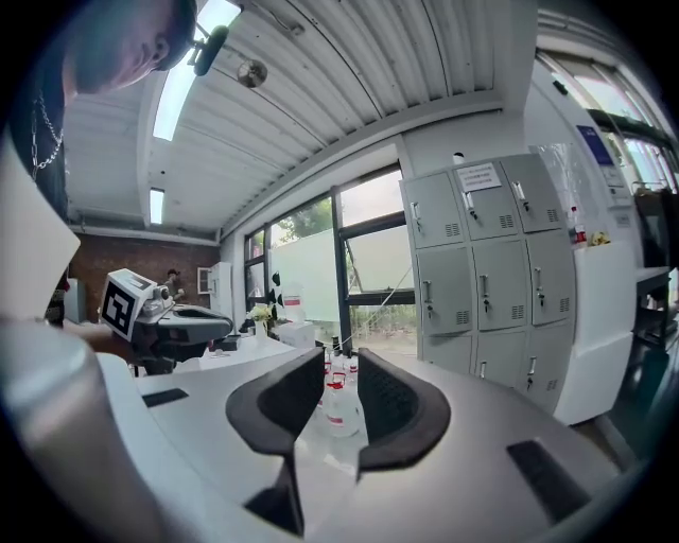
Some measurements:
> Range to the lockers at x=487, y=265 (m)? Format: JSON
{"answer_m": 0.63}
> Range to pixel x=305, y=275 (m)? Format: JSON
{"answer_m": 2.41}
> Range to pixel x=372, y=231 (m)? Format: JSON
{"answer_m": 1.84}
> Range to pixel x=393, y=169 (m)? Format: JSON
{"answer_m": 1.67}
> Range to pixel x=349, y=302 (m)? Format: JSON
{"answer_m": 1.91}
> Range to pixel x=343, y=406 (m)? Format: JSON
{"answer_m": 1.03}
